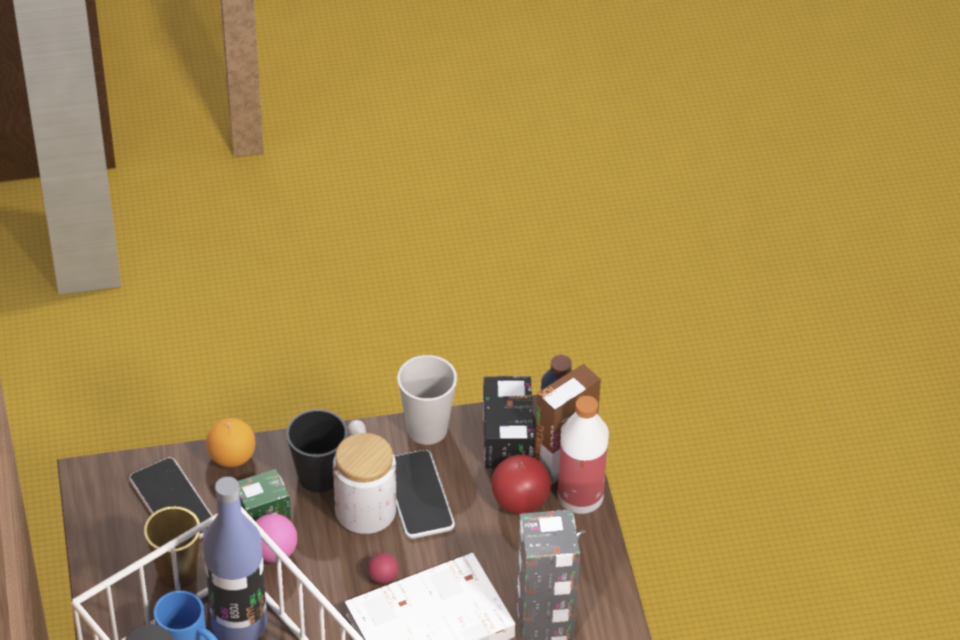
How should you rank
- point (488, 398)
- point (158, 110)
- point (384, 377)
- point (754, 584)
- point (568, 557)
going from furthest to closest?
point (158, 110), point (384, 377), point (754, 584), point (488, 398), point (568, 557)

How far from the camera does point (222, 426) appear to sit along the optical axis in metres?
3.764

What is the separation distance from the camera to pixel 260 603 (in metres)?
3.554

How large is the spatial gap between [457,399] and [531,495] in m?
1.417

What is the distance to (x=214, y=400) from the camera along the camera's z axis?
509.7cm

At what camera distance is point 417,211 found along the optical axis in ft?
17.839

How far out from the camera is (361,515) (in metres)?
3.683

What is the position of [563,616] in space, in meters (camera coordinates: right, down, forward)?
(0.112, 0.398, 3.565)

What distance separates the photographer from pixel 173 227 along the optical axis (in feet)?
17.707

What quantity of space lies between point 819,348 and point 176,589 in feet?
6.455

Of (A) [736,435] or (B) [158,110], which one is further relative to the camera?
(B) [158,110]

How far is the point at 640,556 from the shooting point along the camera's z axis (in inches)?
191.63

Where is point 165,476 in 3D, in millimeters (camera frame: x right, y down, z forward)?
(-446, 222, 3773)

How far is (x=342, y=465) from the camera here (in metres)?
3.636

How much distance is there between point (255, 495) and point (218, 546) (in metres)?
0.256

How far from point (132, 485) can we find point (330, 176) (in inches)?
71.66

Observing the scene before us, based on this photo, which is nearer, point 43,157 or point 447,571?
point 447,571
